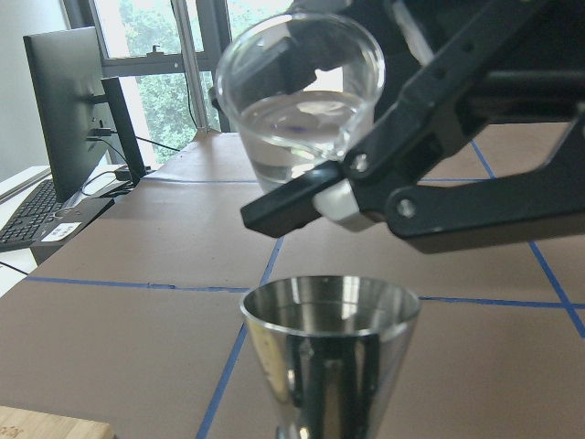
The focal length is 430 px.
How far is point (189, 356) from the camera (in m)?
0.507
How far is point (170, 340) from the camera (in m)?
0.533
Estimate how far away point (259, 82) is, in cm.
14.8
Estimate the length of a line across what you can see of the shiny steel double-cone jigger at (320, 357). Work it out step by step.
True span ~ 6.3 cm
Edge pixels: (258, 357), (404, 357)
Span in pixels = 404 - 258 = 146 px
